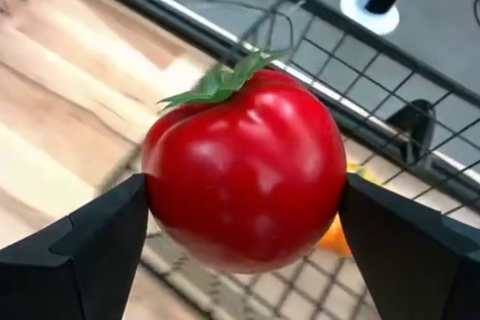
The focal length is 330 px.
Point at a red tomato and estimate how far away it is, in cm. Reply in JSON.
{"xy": [246, 167], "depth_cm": 8.6}
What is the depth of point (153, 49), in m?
0.364
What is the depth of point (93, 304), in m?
0.068
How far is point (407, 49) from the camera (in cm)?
156.1
